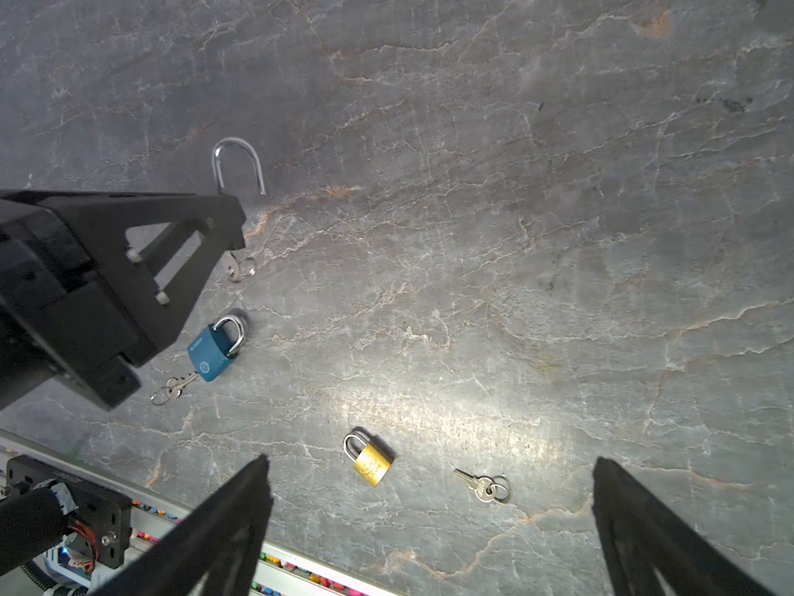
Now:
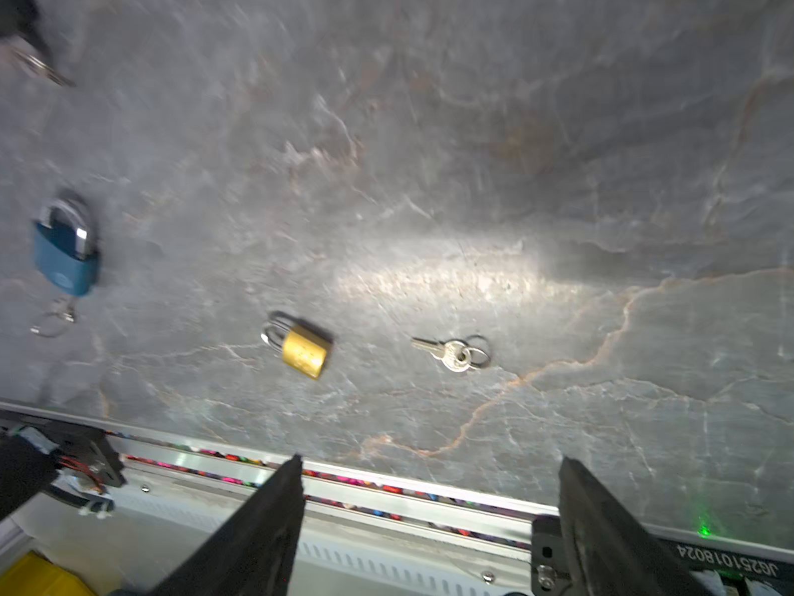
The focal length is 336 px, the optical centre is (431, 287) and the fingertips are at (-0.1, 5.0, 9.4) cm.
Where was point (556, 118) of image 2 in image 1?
[566, 357]
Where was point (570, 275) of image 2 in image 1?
[568, 447]
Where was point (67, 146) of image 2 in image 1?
[257, 287]
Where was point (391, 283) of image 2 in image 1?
[450, 425]
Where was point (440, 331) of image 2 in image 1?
[476, 468]
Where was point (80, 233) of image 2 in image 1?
[238, 339]
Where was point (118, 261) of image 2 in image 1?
[249, 363]
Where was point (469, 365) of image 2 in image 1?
[493, 498]
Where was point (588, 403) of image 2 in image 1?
[574, 547]
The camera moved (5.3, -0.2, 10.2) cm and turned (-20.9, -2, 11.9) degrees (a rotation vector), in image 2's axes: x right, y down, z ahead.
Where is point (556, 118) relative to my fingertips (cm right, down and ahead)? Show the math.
Same point in image 1: (566, 357)
Lens distortion: small, but non-square pixels can throw off triangulation
Estimated depth: about 12.1 cm
Right of the camera: about 4.5 cm
Down from the camera: about -5.7 cm
Offset = (right, down, depth) - fingertips = (4.5, -5.7, 12.1) - (-0.1, 5.0, 9.4) = (4.6, -10.7, 2.7) cm
Between the fingers? no
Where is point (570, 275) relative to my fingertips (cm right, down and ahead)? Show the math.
Same point in image 1: (568, 447)
Lens distortion: small, but non-square pixels can throw off triangulation
Estimated depth: about 14.2 cm
Right of the camera = (x - centre x) * depth / focal length = (570 - 431) * 14.2 / 336 = 5.9 cm
Down from the camera = (y - centre y) * depth / focal length = (275 - 287) * 14.2 / 336 = -0.5 cm
Offset = (right, down, depth) - fingertips = (5.9, -0.5, 14.2) - (-0.1, 5.0, 9.4) = (6.0, -5.5, 4.8) cm
Between the fingers? no
